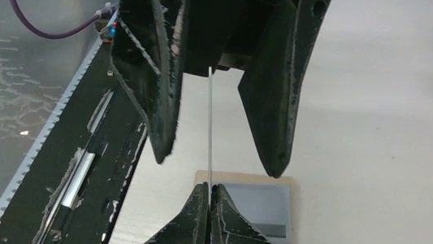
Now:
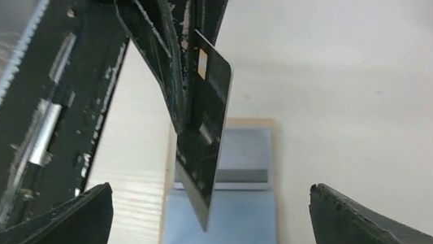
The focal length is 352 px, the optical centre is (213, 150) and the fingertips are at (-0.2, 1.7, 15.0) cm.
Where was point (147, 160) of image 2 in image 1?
[171, 209]
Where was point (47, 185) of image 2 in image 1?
[76, 227]
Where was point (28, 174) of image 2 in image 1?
[60, 216]
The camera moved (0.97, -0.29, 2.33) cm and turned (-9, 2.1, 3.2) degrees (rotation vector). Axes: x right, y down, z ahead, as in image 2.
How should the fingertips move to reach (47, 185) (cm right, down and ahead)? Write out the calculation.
In image 1: (76, 227)
Lens distortion: small
Corrected for the turn = (76, 227) rotated by (9, -2.1, -3.2) degrees = (67, 179)
Parallax in x = 67 − 47 = 20 px
Pixels from centre = 67 − 213 = -146 px
Depth = (focal length × move right − pixels from centre × move ahead) / parallax = (352 × 0.97 − (-146) × 2.33) / 20 = (341.44 − (-340.18)) / 20 = 681.62 / 20 = 34.1 cm
Right of the camera = (x − centre x) × depth / focal length = (47 − 213) × 34.1 / 352 = -16.1 cm
Down from the camera = (y − centre y) × depth / focal length = (185 − 150) × 34.1 / 352 = 3.4 cm
Offset = (right, down, depth) − fingertips = (-16.1, 3.4, 34.1) − (-0.2, 1.7, 15.0) = (-15.9, 1.7, 19.1) cm
Between the fingers? no
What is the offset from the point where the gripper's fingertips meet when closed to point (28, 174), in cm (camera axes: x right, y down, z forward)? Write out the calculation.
In image 1: (60, 216)
Lens distortion: small
Corrected for the turn = (60, 216) rotated by (9, -2.1, -3.2) degrees = (50, 169)
Parallax in x = 50 − 28 = 22 px
Pixels from centre = 50 − 213 = -163 px
Depth = (focal length × move right − pixels from centre × move ahead) / parallax = (352 × 0.97 − (-163) × 2.33) / 22 = (341.44 − (-379.79)) / 22 = 721.23 / 22 = 32.8 cm
Right of the camera = (x − centre x) × depth / focal length = (28 − 213) × 32.8 / 352 = -17.2 cm
Down from the camera = (y − centre y) × depth / focal length = (174 − 150) × 32.8 / 352 = 2.2 cm
Offset = (right, down, depth) − fingertips = (-17.2, 2.2, 32.8) − (-0.2, 1.7, 15.0) = (-17.0, 0.5, 17.8) cm
Between the fingers? no
